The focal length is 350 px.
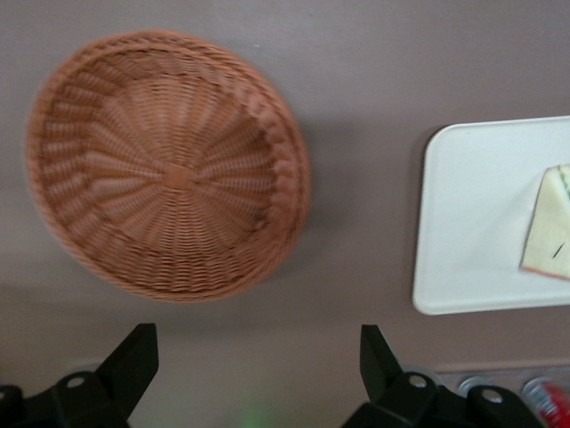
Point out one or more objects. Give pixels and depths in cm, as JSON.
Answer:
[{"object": "basket", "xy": [170, 164], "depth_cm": 39.3}, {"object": "sandwich", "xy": [548, 227], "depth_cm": 44.5}, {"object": "tray", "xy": [472, 215], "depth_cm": 44.1}]

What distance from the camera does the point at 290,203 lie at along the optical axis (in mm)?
379

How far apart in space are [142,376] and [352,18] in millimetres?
366

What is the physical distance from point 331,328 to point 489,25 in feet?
1.378

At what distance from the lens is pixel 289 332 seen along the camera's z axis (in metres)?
0.511

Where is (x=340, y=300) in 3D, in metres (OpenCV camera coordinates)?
(0.075, 0.115, 0.490)

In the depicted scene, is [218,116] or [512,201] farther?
[512,201]

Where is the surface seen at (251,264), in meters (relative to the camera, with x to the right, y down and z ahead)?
(-0.043, 0.055, 0.413)

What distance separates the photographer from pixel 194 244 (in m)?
0.436

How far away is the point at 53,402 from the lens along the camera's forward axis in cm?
9.6

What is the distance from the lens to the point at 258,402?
0.568 meters

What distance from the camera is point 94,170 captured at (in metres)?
0.395

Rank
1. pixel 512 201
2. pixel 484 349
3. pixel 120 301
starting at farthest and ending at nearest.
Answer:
pixel 484 349 > pixel 120 301 > pixel 512 201

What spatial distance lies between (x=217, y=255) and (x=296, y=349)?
0.202 m

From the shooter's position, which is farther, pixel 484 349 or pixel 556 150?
pixel 484 349

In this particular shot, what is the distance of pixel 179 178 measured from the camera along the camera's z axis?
400mm

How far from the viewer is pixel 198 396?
0.559 m

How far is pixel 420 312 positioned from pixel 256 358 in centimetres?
25.5
